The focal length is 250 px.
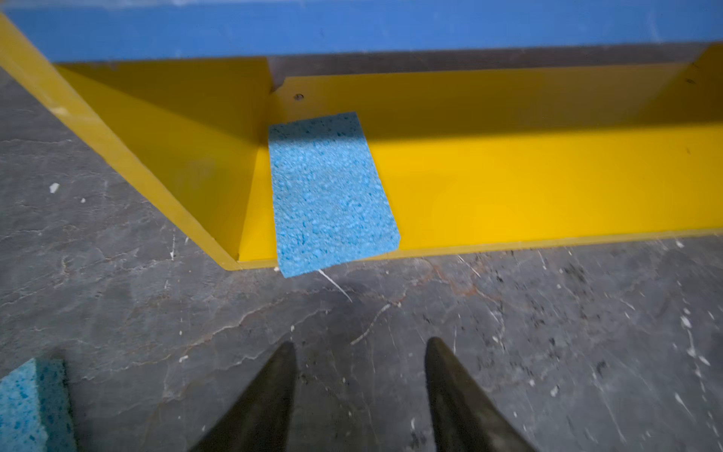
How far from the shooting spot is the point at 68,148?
23.3cm

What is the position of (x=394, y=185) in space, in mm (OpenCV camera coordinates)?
(26, -23, 199)

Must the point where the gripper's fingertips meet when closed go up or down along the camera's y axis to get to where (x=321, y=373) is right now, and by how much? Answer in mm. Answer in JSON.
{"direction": "down", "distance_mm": 33}

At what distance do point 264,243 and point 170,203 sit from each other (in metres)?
0.067

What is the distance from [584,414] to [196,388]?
0.210 m

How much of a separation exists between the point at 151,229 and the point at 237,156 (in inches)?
3.51

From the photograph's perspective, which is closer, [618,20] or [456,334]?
[618,20]

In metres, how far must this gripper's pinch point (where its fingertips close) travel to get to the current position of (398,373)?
0.062

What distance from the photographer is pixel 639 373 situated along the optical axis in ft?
0.472

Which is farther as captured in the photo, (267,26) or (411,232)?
(411,232)

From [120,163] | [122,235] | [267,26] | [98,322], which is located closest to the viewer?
[267,26]

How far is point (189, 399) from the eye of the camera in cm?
13.6

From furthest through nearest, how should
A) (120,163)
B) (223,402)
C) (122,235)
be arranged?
(122,235) > (223,402) > (120,163)

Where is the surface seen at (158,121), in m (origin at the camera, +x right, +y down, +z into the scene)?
(-0.081, -0.036, 0.101)

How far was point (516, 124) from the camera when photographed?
0.234 metres

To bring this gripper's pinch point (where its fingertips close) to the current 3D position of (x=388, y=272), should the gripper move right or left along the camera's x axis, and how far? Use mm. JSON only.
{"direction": "right", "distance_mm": 19}

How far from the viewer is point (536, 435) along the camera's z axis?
0.129m

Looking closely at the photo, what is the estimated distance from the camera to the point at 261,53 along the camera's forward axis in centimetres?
6.6

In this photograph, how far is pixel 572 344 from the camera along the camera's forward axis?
0.152m

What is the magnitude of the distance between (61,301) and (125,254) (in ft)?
0.131

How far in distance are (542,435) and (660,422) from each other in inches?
2.53

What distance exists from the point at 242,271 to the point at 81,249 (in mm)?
120

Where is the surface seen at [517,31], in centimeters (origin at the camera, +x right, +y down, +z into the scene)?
(4.2, -4.6, 6.8)

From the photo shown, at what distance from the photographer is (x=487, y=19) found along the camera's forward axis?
0.065 meters

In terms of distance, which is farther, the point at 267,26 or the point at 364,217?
the point at 364,217

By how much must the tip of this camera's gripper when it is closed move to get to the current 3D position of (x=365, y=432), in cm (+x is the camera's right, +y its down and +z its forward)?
(0.2, 5.3, 3.4)

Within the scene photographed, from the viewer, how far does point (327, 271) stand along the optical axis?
0.175 metres
